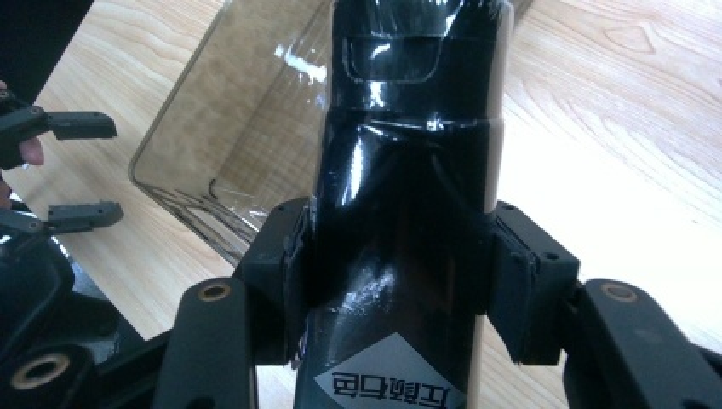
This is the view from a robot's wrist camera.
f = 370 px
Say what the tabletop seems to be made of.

Wood, or a wood-look laminate

Give me the range from the camera to the white label at pixel [389, 384].

0.075 m

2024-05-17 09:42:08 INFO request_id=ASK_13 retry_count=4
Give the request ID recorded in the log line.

ASK_13

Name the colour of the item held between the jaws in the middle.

Black

Camera-to-surface at [622, 218] range?

0.217 m

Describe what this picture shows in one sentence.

A dark gripper holds a glossy black package with a pale label above a wooden-looking table, with a translucent brownish tray behind it and another gripper at the left edge.

